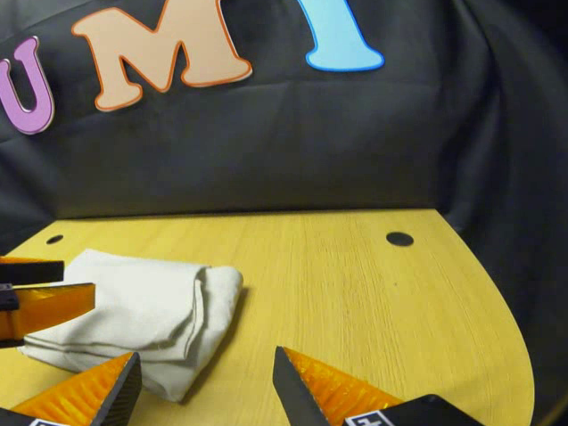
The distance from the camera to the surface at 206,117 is 57 cm.
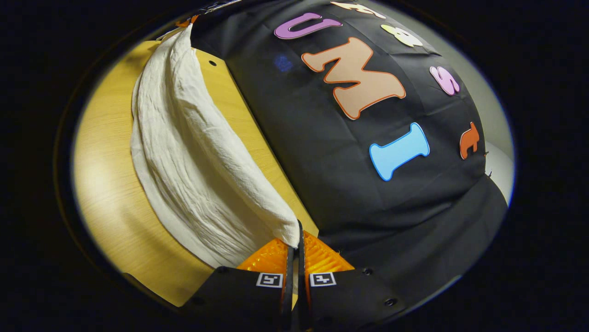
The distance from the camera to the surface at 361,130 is 50 cm.
